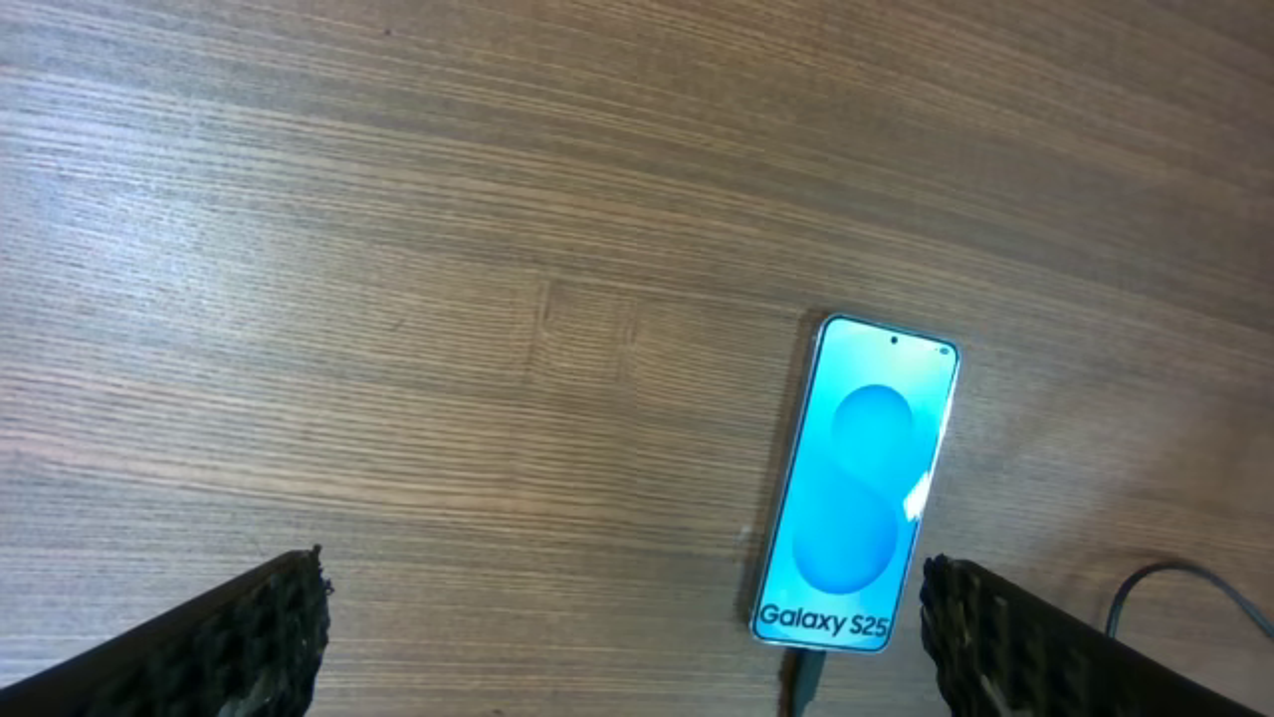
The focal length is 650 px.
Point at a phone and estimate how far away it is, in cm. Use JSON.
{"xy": [882, 369], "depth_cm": 28.1}
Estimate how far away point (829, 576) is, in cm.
28.4
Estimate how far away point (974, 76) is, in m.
0.289
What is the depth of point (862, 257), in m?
0.284
